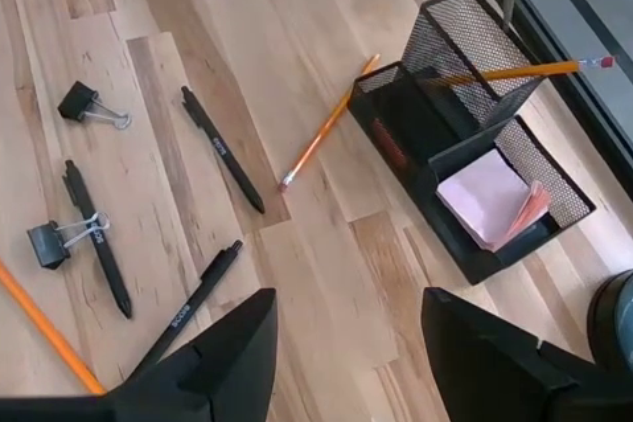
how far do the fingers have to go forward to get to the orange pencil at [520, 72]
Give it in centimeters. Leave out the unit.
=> 23.8
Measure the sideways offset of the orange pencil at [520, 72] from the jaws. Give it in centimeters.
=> 13.8 to the right
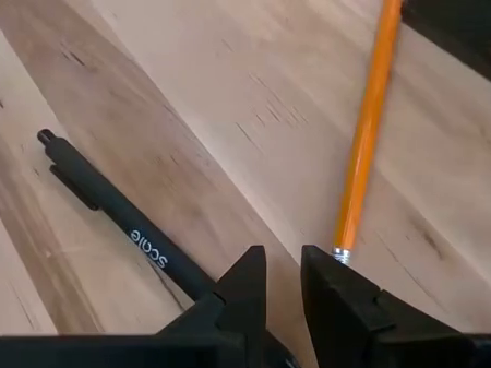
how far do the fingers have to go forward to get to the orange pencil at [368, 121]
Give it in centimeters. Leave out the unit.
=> 3.0
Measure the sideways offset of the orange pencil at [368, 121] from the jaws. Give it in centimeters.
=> 2.9 to the right
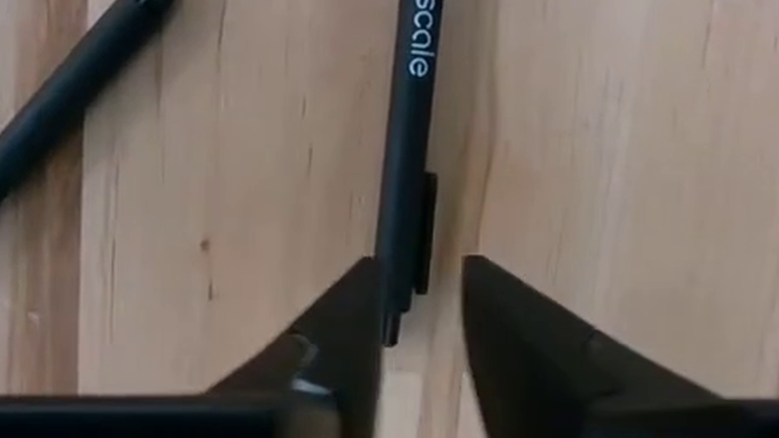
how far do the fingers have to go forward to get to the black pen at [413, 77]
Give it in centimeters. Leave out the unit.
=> 2.5
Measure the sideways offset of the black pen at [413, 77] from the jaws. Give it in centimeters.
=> 0.3 to the left
